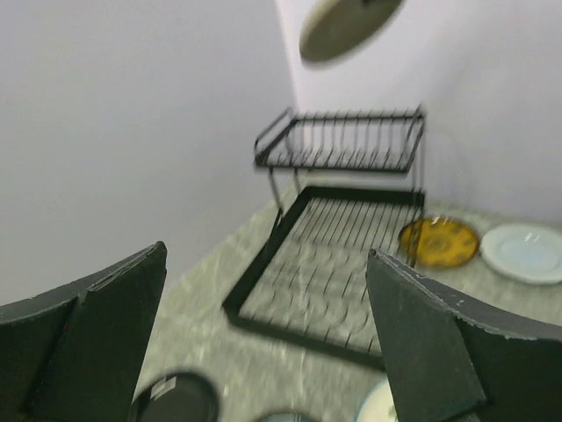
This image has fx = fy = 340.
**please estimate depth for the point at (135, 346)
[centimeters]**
11.8 cm

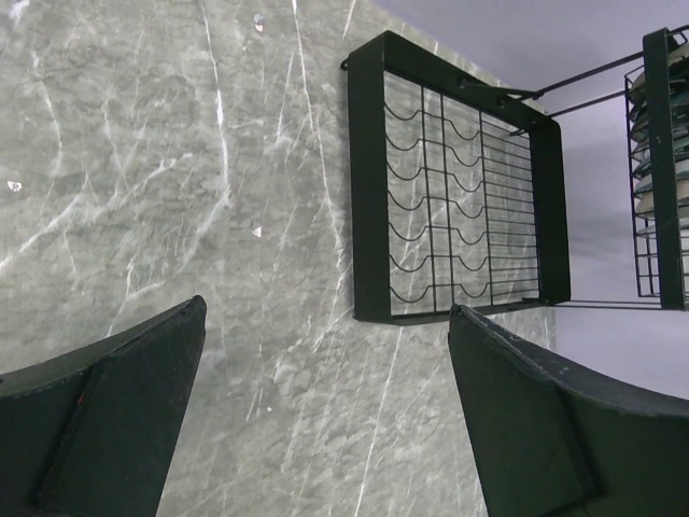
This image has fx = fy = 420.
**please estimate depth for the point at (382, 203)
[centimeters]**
38.9 cm

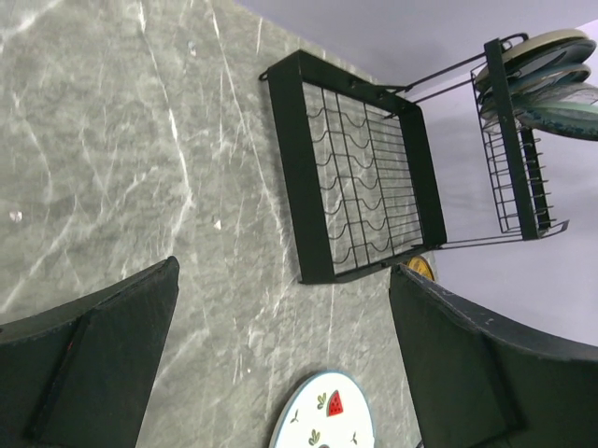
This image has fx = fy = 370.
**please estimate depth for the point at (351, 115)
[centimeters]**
61.2 cm

